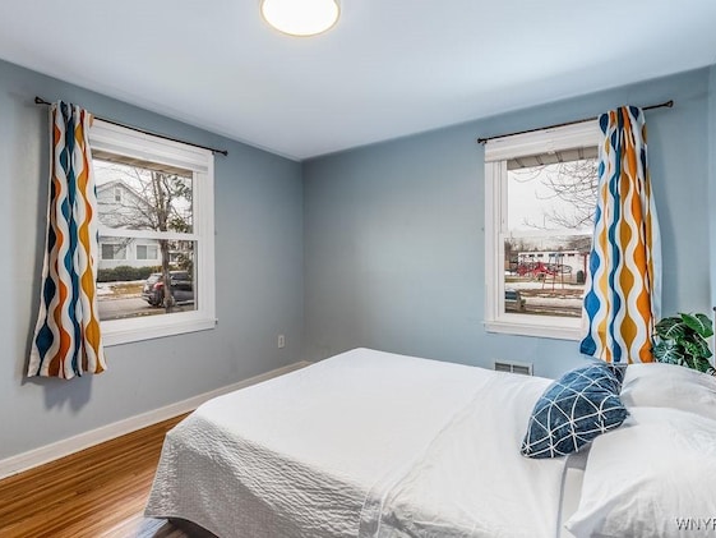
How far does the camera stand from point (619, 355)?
2.34 meters

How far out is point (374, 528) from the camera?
3.37 feet

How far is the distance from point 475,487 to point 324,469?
0.46m

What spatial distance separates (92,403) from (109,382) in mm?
152

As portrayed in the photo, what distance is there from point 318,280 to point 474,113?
2177 mm

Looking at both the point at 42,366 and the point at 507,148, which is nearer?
the point at 42,366

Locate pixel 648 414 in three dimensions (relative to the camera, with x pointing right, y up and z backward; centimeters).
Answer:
(87, -44, -114)

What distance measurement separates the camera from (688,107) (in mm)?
2330

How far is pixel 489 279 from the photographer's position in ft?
9.77

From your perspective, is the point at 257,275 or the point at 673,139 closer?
the point at 673,139

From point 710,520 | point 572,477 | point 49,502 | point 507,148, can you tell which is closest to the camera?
point 710,520

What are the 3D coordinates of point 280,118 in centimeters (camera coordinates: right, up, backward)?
(-63, 121, -288)

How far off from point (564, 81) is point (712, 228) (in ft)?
4.04

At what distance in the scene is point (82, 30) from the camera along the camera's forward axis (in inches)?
68.8

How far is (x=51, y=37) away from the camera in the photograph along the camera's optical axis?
1.80 metres

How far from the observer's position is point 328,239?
386 centimetres

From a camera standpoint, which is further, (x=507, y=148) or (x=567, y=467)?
(x=507, y=148)

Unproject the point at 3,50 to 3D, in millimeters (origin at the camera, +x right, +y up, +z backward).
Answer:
(-1956, 1201, -1892)

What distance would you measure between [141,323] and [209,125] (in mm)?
1717

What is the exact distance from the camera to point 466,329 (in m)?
3.07

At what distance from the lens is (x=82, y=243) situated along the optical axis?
2.18 meters

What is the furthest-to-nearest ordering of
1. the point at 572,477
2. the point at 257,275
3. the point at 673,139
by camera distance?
the point at 257,275 > the point at 673,139 > the point at 572,477

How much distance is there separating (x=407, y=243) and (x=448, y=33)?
1773mm
